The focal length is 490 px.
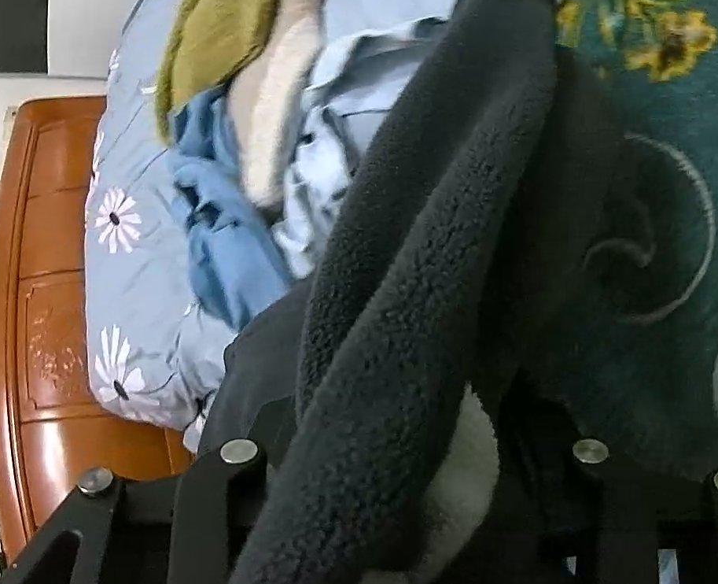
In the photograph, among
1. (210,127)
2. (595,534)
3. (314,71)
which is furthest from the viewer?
(210,127)

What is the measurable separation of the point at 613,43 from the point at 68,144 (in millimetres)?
1496

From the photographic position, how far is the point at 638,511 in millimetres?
62

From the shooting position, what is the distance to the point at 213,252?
468 mm

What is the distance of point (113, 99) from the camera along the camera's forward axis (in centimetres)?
105.3

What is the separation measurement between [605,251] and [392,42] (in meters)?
0.148

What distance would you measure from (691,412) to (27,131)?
1686 mm

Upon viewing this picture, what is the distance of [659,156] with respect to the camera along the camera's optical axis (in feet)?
0.523

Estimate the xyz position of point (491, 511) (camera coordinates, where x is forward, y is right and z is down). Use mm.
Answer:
(73, 21, 37)

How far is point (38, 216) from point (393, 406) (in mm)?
1405

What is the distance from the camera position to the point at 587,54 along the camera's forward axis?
182 mm

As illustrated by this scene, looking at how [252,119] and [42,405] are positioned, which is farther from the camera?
[42,405]

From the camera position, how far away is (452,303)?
7.3cm

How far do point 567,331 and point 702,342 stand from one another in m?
0.070

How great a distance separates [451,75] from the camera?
0.314ft

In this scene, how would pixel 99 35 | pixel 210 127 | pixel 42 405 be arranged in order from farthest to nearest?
pixel 99 35, pixel 42 405, pixel 210 127

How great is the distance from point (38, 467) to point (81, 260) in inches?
21.01

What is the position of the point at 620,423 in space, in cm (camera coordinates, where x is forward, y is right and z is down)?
(18.7, 11.3, 6.1)

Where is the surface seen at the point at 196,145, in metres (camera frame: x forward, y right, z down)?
(0.436, -0.160, -0.138)

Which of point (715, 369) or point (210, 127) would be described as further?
point (210, 127)

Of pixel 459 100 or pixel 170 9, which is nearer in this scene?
pixel 459 100

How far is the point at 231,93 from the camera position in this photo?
1.348ft

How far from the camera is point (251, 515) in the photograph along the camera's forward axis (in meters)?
0.074
